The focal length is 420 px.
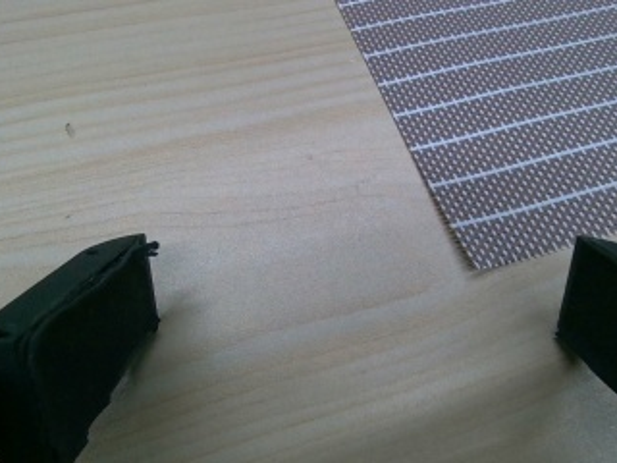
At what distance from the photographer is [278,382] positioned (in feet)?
0.289

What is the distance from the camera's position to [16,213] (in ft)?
0.358

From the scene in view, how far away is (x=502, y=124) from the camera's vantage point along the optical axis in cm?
11.8

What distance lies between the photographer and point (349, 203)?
0.353 feet

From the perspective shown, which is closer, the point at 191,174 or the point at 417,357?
the point at 417,357

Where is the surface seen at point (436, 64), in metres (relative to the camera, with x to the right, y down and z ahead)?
(0.040, -0.052, 0.129)

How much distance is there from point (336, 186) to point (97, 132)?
0.070 meters

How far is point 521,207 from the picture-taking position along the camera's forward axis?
0.105m

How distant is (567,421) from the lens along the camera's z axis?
0.083 m

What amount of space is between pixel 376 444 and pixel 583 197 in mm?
81

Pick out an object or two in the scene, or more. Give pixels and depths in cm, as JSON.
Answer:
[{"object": "striped placemat", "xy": [567, 124], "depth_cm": 11.7}]

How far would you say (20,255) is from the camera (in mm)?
104

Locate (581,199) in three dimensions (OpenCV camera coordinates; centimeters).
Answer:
(7.1, -0.8, 10.6)

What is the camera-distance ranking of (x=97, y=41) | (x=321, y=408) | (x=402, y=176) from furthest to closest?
(x=97, y=41) → (x=402, y=176) → (x=321, y=408)

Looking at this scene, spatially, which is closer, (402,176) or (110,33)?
(402,176)

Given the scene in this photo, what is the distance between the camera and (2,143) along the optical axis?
12.0 centimetres

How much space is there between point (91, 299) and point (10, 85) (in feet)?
0.337

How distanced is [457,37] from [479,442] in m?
0.119
